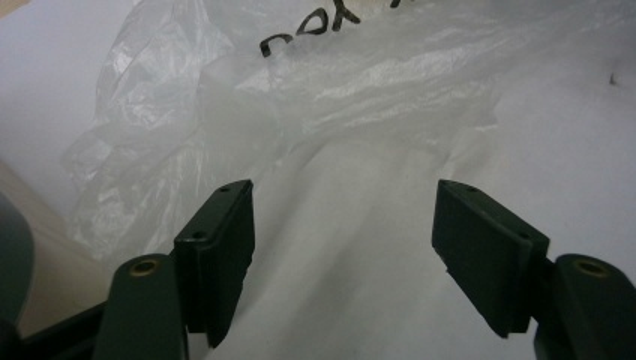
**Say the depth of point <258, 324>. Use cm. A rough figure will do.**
14 cm.

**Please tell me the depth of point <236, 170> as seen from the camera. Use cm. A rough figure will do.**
18 cm.

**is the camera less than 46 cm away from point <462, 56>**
Yes.

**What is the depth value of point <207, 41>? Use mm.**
241 mm.

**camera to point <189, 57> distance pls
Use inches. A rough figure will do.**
9 in.

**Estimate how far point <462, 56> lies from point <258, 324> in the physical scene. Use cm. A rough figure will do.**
20 cm.

